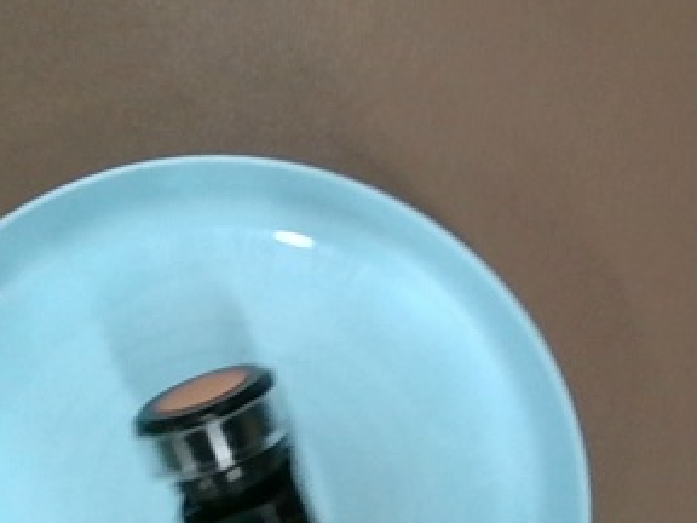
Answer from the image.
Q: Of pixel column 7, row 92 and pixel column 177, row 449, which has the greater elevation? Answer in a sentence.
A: It's pixel column 177, row 449.
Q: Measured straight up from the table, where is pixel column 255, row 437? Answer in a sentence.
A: Its height is 0.037 meters.
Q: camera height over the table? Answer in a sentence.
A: The camera is at 0.252 meters.
